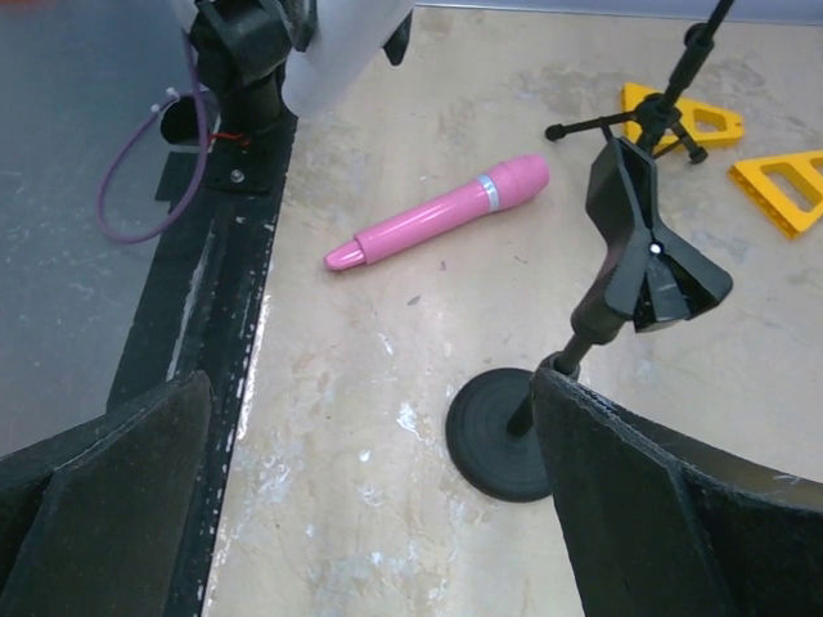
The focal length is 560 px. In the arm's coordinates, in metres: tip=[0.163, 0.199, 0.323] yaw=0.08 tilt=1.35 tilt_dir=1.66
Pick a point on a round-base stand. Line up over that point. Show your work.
Round-base stand: at (498, 456)
Spot straight below the gripper: (373, 564)
Gap right in the picture ≈ 0.098 m
Gap up in the picture ≈ 0.075 m
Picture right, in the arm's axes = (cos(yaw), sin(yaw)) = (cos(0.08), sin(0.08)) = (0.997, 0.080)
Picture up, in the arm's axes = (-sin(yaw), cos(yaw)) = (-0.080, 0.997)
Move = gap right · picture right + gap up · picture up = 0.098 · (0.997, 0.080) + 0.075 · (-0.080, 0.997) = (0.092, 0.083) m
Goal = tip + move = (0.163, 0.199) + (0.092, 0.083) = (0.255, 0.282) m
Length of the move = √(0.092² + 0.083²) = 0.124 m
Lined up before the move (within 0.02 m)? 0.124 ≥ 0.02, so no
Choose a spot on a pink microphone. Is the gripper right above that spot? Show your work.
Pink microphone: at (506, 187)
Spot straight below the gripper: (373, 564)
Gap right in the picture ≈ 0.126 m
Gap up in the picture ≈ 0.324 m
Picture right, in the arm's axes = (cos(yaw), sin(yaw)) = (cos(0.08), sin(0.08)) = (0.997, 0.080)
Picture up, in the arm's axes = (-sin(yaw), cos(yaw)) = (-0.080, 0.997)
Move = gap right · picture right + gap up · picture up = 0.126 · (0.997, 0.080) + 0.324 · (-0.080, 0.997) = (0.100, 0.333) m
Goal = tip + move = (0.163, 0.199) + (0.100, 0.333) = (0.263, 0.532) m
Length of the move = √(0.100² + 0.333²) = 0.348 m
Lined up (within 0.02 m)? 0.348 ≥ 0.02, so no
